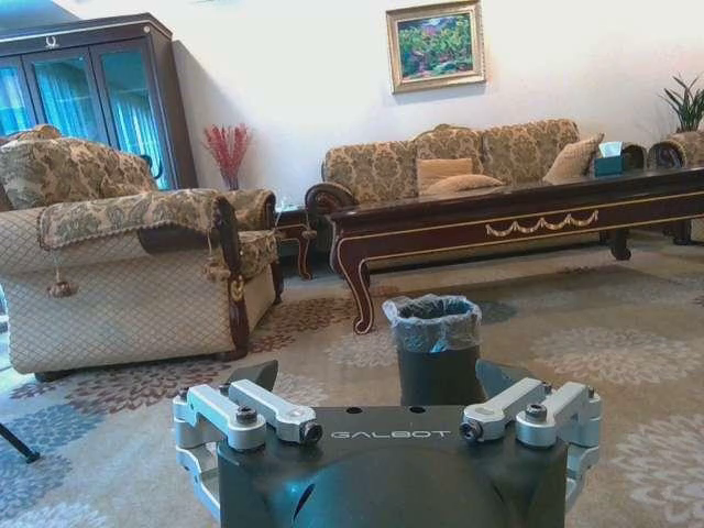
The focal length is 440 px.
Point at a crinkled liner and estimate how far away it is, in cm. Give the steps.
Pixel: (431, 323)
Edge pixels: (391, 323), (480, 323)
Apparent span = 480 − 391 = 89 px
Physical span ≈ 21.9 cm
Depth = focal length × physical span ÷ apparent span = 440 × 21.9 ÷ 89 = 108.3 cm
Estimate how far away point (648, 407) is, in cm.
101.9
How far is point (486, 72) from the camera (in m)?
3.653
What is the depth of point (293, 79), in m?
3.669
